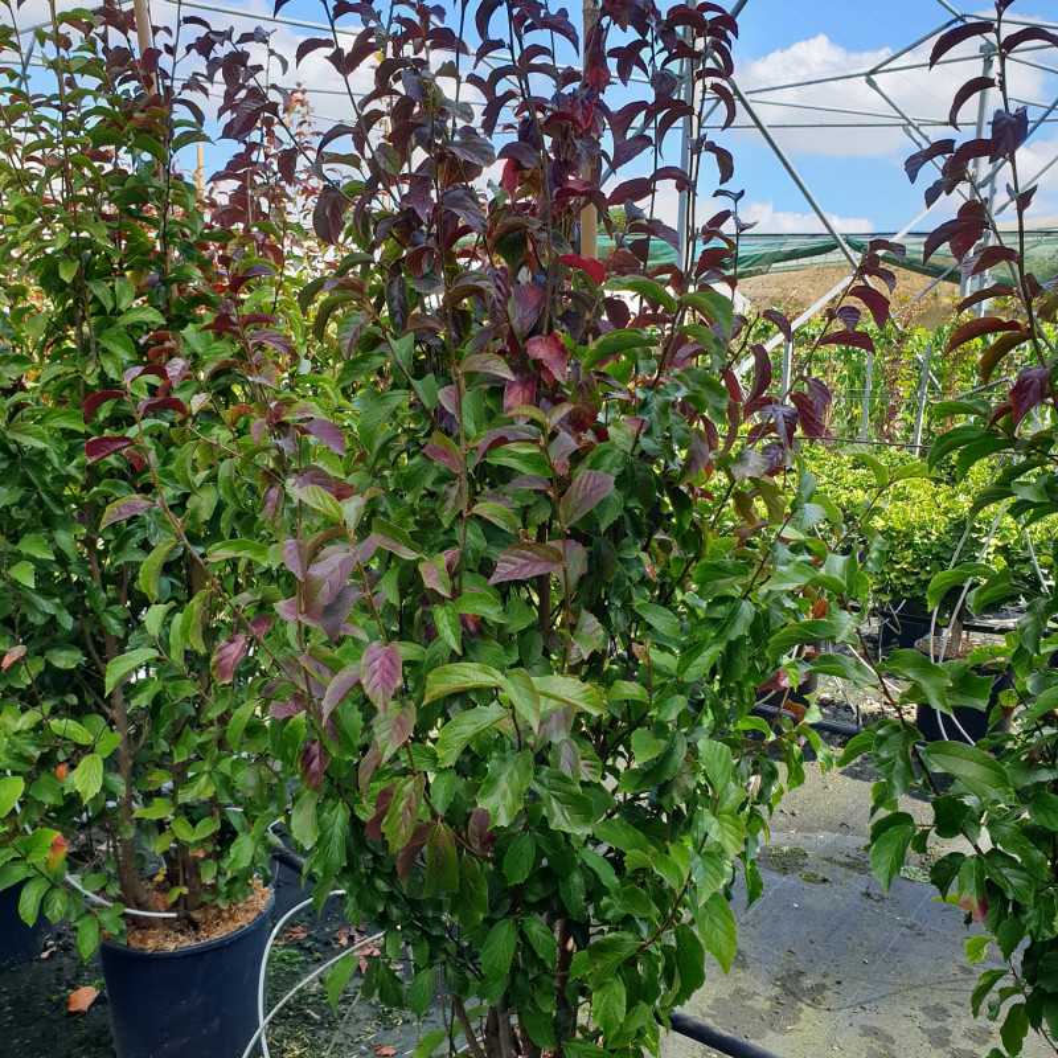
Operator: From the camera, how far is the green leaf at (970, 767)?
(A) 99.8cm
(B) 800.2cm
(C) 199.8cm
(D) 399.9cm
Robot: (C)
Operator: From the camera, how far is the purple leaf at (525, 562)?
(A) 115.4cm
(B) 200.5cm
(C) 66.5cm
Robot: (B)
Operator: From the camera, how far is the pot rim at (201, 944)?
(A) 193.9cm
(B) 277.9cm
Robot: (B)
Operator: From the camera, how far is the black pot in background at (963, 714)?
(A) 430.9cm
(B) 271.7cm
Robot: (A)
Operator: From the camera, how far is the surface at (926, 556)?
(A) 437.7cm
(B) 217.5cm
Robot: (A)
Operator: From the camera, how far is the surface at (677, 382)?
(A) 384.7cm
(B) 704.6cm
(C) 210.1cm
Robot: (C)
